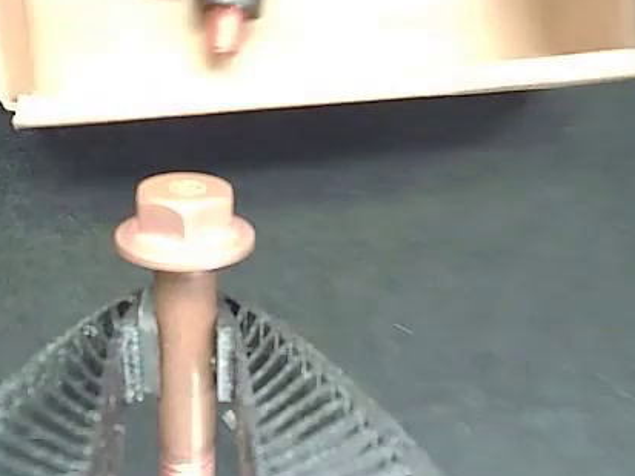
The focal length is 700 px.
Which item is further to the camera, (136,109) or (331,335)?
(331,335)

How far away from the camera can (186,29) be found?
0.527ft

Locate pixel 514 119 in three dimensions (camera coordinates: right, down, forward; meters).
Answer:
(0.053, -0.032, 0.195)

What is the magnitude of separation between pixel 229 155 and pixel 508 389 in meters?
0.105

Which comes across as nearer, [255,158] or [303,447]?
[303,447]

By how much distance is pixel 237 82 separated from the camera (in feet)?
0.542

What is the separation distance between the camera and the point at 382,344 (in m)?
0.195

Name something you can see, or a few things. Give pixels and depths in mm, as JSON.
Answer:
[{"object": "cardboard box", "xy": [379, 88], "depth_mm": 139}, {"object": "dark mat", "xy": [532, 317], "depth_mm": 208}, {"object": "copper bolt", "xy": [185, 235], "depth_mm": 110}]

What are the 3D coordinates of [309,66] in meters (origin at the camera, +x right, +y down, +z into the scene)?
(-0.002, -0.042, 0.169)

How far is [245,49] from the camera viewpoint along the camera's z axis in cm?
16.5

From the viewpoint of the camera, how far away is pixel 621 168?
20.8 cm

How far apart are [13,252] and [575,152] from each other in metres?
0.152

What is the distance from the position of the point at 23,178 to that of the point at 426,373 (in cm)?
11.9

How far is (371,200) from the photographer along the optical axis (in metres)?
0.186

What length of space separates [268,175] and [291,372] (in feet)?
0.249

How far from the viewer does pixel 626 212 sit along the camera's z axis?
211 millimetres

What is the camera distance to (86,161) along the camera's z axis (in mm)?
162

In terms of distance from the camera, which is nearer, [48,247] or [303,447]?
[303,447]
